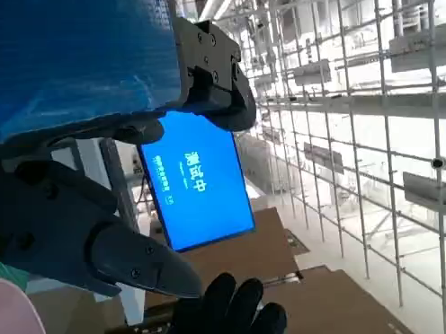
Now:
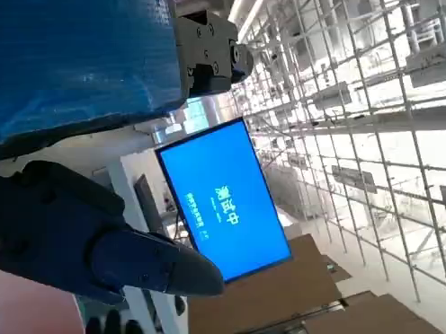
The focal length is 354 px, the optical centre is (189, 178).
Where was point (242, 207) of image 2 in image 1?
[210, 175]
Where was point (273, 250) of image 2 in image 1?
[237, 222]
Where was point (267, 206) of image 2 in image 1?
[236, 176]
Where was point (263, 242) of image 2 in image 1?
[228, 213]
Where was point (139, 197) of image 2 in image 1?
[104, 156]
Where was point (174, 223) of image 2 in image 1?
[140, 185]
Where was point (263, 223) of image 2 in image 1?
[231, 193]
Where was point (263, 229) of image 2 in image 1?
[229, 199]
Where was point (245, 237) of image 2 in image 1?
[211, 206]
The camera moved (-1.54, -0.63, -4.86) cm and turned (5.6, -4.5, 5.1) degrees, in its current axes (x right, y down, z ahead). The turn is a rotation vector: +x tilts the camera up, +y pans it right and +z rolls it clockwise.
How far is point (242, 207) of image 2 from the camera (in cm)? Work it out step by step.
Match in image 1: (210, 175)
Lens distortion: small
Without the rotation = (210, 175) rotated by (-5.6, 4.5, -5.1) degrees = (239, 207)
Shift in x = 239 - 242 = -3 px, too small to triangulate
Depth: about 131.9 cm
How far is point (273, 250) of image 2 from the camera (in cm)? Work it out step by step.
Match in image 1: (237, 222)
Lens distortion: small
Without the rotation = (237, 222) rotated by (-5.6, 4.5, -5.1) degrees = (272, 253)
Shift in y = 253 - 250 = 3 px, too small to triangulate
Depth: about 133.4 cm
